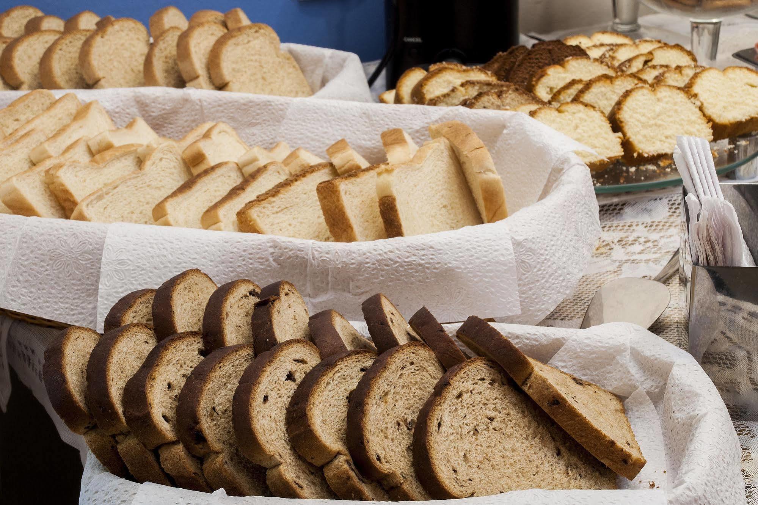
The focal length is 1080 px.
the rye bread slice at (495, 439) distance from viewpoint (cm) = 59.5
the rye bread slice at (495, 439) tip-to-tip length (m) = 0.112
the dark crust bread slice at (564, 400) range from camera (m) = 0.582
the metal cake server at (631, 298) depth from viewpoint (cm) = 74.9
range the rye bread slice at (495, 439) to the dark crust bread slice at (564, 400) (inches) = 1.7
